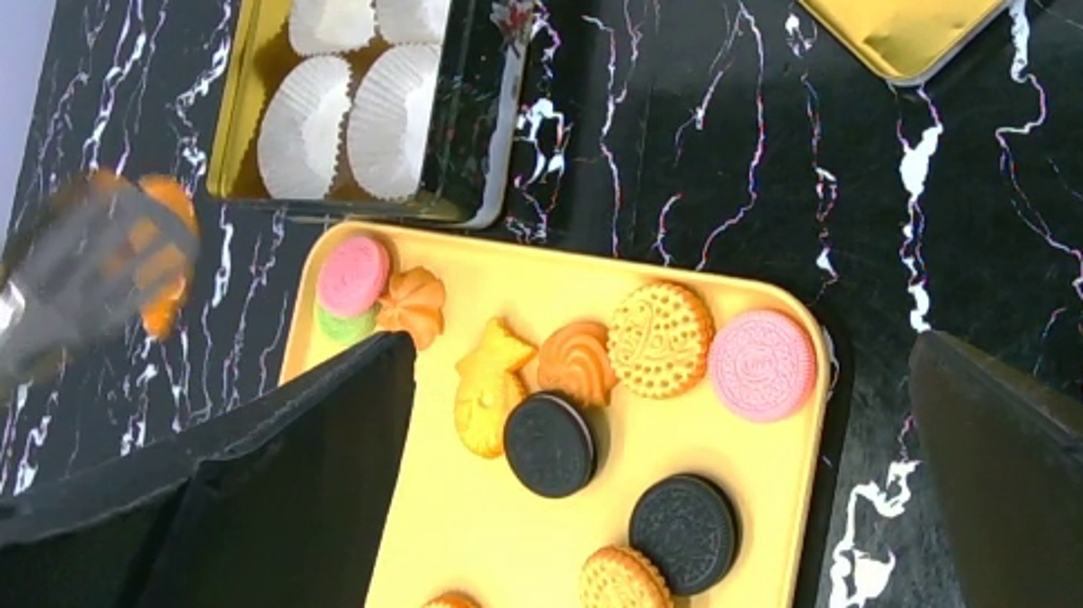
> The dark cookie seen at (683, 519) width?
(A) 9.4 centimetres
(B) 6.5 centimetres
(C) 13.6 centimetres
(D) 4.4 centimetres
(D) 4.4 centimetres
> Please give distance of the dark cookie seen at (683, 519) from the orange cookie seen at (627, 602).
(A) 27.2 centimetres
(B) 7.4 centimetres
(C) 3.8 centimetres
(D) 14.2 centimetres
(C) 3.8 centimetres
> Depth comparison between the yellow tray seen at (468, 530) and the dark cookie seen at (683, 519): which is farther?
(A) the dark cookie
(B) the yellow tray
(B) the yellow tray
